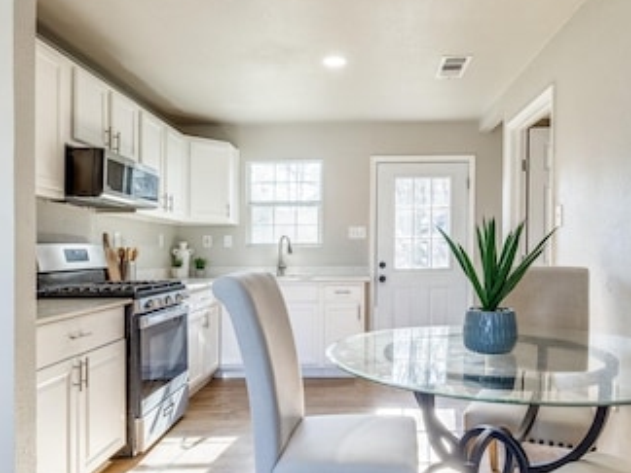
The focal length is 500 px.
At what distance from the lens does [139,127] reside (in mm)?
3448

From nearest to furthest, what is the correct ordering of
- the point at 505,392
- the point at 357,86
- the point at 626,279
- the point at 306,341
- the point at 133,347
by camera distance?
the point at 505,392 → the point at 626,279 → the point at 133,347 → the point at 357,86 → the point at 306,341

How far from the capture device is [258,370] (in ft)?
5.08

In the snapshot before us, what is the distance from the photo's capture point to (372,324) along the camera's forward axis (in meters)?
4.59

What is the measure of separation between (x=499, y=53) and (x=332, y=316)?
2405 mm

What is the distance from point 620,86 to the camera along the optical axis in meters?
1.89

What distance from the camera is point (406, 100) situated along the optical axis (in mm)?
3861

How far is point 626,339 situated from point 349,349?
38.6 inches

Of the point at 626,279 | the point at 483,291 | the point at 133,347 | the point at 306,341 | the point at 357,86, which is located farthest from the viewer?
the point at 306,341

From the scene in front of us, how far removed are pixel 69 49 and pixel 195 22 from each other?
898mm

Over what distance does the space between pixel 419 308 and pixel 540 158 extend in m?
1.78

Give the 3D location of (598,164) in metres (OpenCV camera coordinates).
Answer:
(1.25, -0.32, 2.07)

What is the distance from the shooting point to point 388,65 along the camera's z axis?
3.10 metres

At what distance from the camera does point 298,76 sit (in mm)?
3353

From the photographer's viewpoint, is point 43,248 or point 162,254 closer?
point 43,248

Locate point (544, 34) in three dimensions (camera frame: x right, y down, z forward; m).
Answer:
(1.23, -1.08, 2.55)

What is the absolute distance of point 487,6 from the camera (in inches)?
89.7

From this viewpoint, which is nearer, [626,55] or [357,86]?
[626,55]

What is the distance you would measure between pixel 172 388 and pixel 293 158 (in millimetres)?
2429

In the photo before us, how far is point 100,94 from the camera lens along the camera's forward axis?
2979 millimetres

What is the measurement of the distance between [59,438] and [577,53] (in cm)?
284

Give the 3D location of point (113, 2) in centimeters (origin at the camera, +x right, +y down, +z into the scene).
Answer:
(-91, -108, 242)

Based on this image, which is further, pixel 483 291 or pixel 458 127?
pixel 458 127
